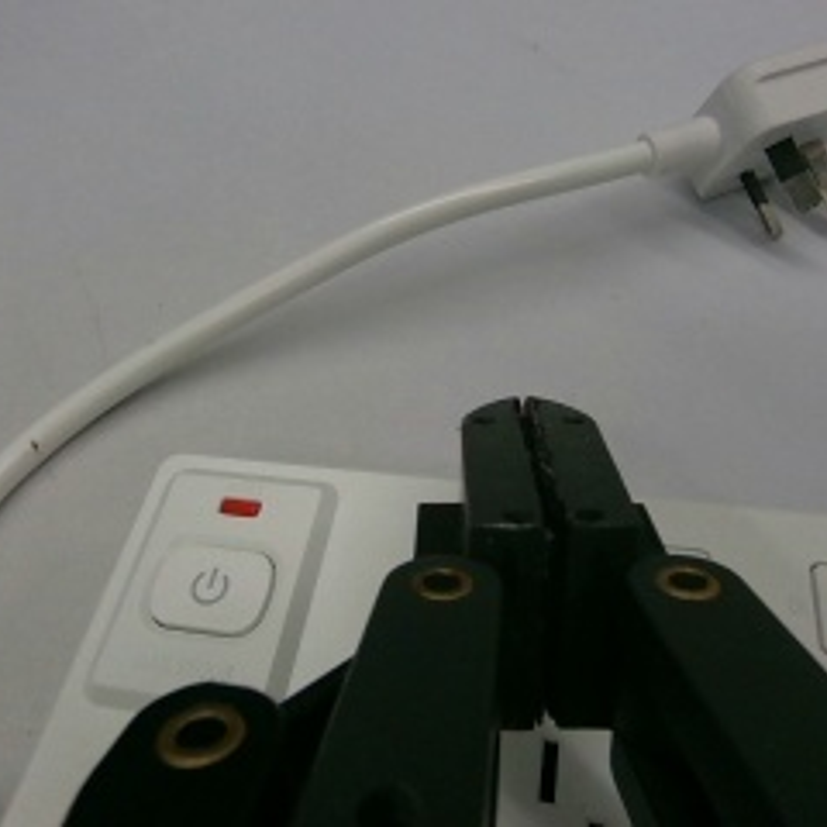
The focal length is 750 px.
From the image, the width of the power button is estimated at seventeen millimetres.
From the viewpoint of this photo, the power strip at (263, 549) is one hundred fourteen millimetres away.
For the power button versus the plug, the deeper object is the plug.
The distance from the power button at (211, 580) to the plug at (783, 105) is one hundred fifty-one millimetres.
